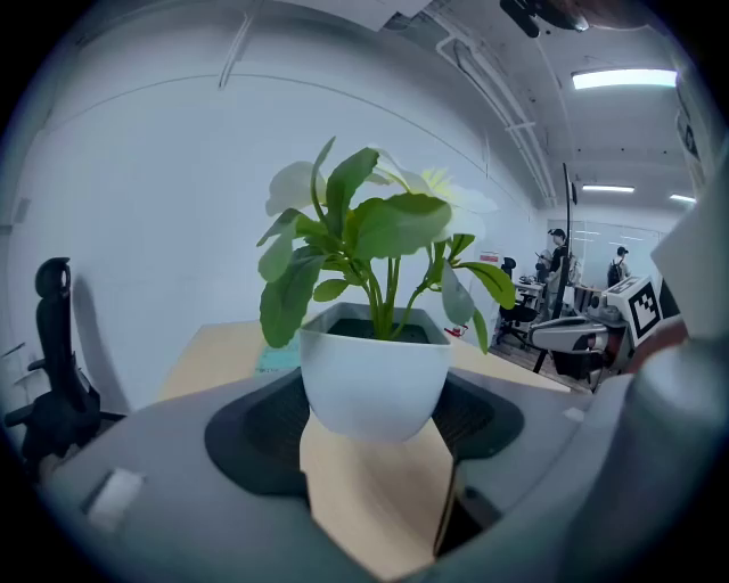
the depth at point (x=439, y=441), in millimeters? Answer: 231
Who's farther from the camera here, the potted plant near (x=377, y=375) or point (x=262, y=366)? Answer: point (x=262, y=366)
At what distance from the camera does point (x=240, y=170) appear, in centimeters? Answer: 58.6
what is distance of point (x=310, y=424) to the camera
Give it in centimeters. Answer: 26.5
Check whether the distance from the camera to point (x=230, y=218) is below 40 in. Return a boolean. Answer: true
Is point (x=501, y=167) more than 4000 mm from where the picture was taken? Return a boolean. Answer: false
